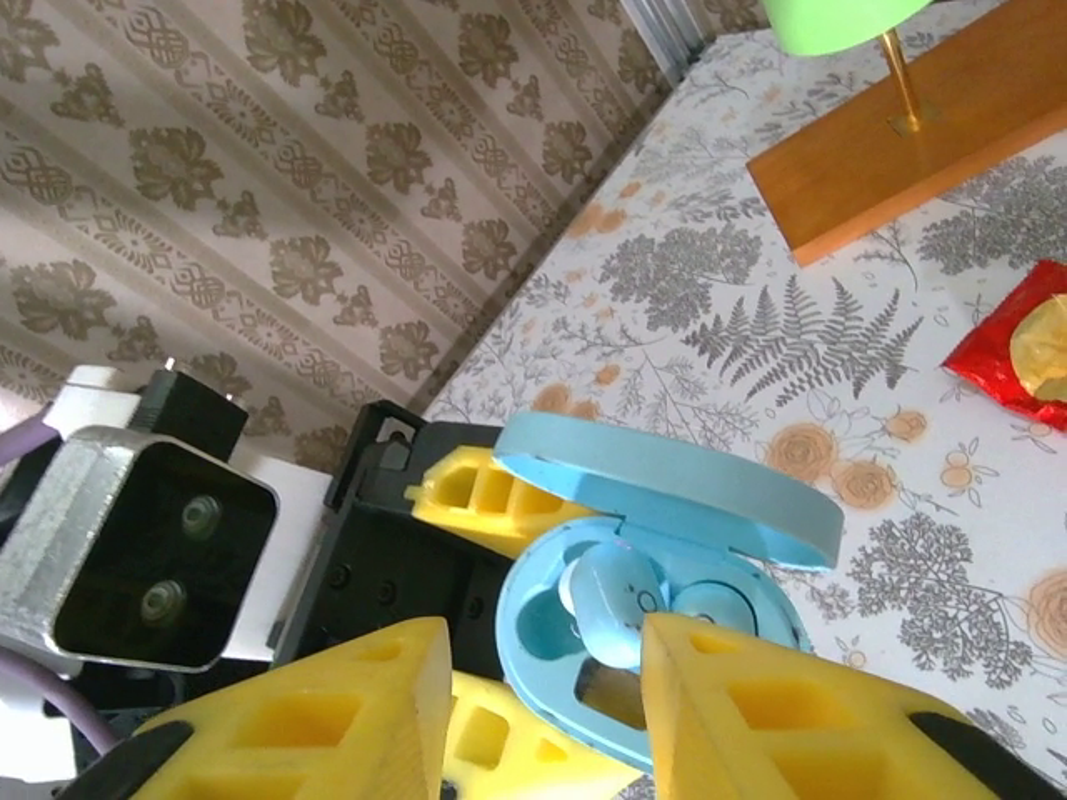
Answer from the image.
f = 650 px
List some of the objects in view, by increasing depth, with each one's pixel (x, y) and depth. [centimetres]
1. blue earbud: [609, 590], 11.3 cm
2. red candy wrapper: [1017, 354], 31.3 cm
3. wooden lamp: [996, 89], 40.7 cm

